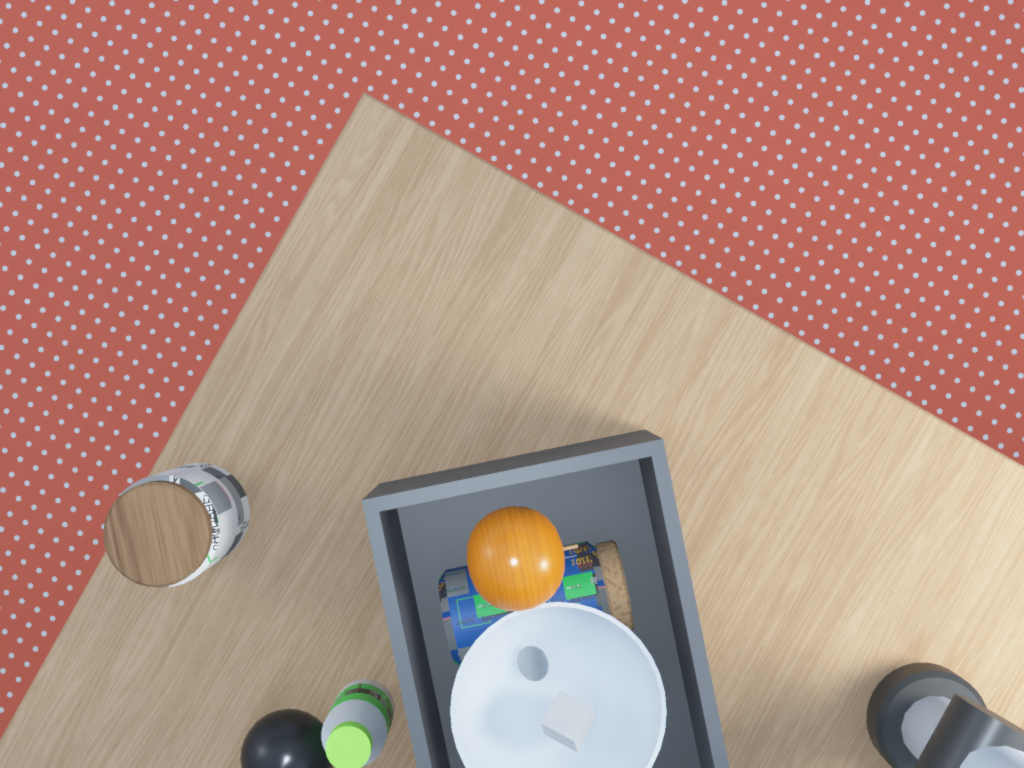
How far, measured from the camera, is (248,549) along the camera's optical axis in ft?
3.336

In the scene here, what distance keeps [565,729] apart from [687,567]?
13.6cm

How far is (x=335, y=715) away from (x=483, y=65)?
112.0cm

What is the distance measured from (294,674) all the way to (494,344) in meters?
0.285

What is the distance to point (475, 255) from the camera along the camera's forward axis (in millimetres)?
1013

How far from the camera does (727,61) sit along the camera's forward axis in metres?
1.846

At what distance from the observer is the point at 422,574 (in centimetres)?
101.4

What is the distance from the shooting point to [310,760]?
960mm

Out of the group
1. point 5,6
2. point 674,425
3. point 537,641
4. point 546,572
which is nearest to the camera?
point 546,572

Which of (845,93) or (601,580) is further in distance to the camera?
(845,93)

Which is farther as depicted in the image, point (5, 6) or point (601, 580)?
point (5, 6)

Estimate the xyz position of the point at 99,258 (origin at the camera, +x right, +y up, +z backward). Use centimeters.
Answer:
(-55.4, 16.9, -185.0)

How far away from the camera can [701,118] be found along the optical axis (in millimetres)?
1848

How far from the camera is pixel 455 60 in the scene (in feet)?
6.056

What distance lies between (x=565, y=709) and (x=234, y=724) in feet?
0.863

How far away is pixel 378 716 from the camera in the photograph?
945 millimetres

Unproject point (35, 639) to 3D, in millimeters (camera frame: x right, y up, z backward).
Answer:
(-643, -345, -1860)
